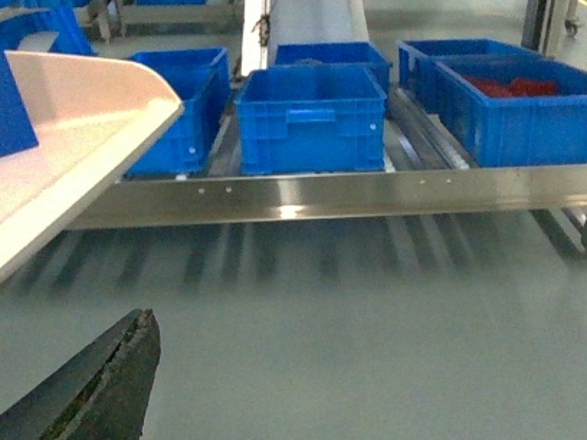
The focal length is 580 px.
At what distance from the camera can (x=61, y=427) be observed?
75 mm

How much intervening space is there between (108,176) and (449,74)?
4.174 ft

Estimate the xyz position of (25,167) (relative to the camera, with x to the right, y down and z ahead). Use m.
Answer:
(-0.146, -0.029, 0.326)

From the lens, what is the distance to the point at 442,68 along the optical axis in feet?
4.908

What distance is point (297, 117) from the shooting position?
1225mm

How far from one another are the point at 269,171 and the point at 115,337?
1.184m

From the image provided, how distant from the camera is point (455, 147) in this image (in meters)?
1.467

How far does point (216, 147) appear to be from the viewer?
1445mm

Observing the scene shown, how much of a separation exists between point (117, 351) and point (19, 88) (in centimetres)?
32.1

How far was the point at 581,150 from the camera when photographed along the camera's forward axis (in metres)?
1.243

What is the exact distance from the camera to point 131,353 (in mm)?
90

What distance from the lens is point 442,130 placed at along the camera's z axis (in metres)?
1.601

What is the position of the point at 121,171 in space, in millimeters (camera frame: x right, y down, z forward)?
(-90, -26, 312)

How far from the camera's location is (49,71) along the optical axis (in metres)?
0.364

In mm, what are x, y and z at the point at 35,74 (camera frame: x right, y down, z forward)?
(-157, -89, 361)

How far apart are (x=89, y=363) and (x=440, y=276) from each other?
1468mm

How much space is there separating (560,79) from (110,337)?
1.637 m

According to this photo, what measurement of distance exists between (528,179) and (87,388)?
127.9 cm
